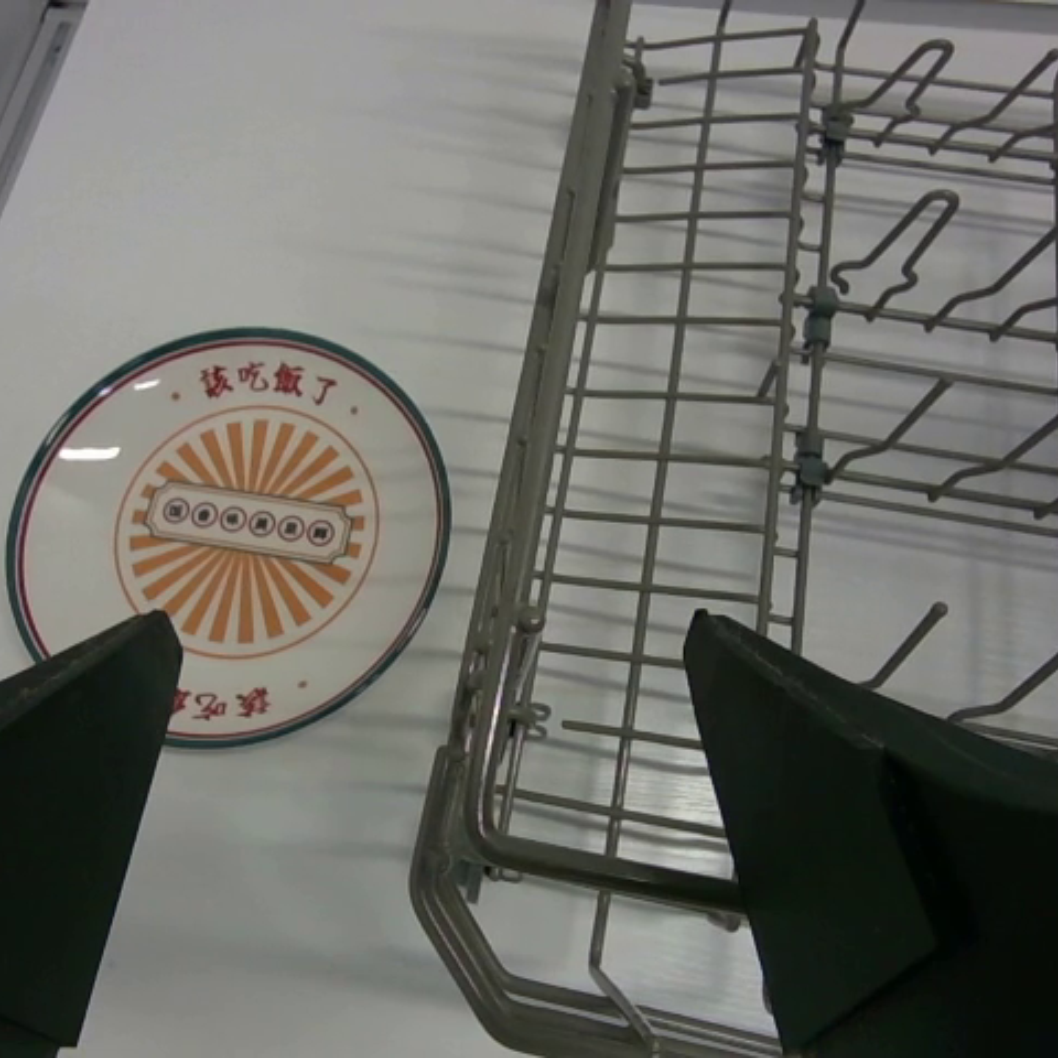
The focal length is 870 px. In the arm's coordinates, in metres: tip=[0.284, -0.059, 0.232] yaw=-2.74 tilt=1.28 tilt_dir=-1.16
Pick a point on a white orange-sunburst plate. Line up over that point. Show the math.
White orange-sunburst plate: at (243, 483)
Spot straight below the gripper: (451, 790)
Error right in the picture ~ -0.097 m
Error up in the picture ~ 0.138 m
Picture right, in the arm's axes = (cos(yaw), sin(yaw)) = (cos(-2.74), sin(-2.74)) = (-0.920, -0.391)
Picture up, in the arm's axes = (-sin(yaw), cos(yaw)) = (0.391, -0.920)
Move = error right * picture right + error up * picture up = -0.097 * (-0.920, -0.391) + 0.138 * (0.391, -0.920) = (0.143, -0.089) m
New position = tip + move = (0.284, -0.059) + (0.143, -0.089) = (0.427, -0.148) m
Length of the move = sqrt(0.143**2 + (-0.089)**2) = 0.168 m
Already lined up (within 0.02 m)? 0.168 >= 0.02, so no
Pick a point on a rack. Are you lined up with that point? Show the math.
Rack: at (845, 331)
Spot straight below the gripper: (451, 790)
Error right in the picture ~ 0.190 m
Error up in the picture ~ 0.208 m
Picture right, in the arm's axes = (cos(yaw), sin(yaw)) = (cos(-2.74), sin(-2.74)) = (-0.920, -0.391)
Picture up, in the arm's axes = (-sin(yaw), cos(yaw)) = (0.391, -0.920)
Move = error right * picture right + error up * picture up = 0.190 * (-0.920, -0.391) + 0.208 * (0.391, -0.920) = (-0.093, -0.266) m
New position = tip + move = (0.284, -0.059) + (-0.093, -0.266) = (0.191, -0.325) m
Length of the move = sqrt((-0.093)**2 + (-0.266)**2) = 0.282 m
Lined up (within 0.02 m)? 0.282 >= 0.02, so no
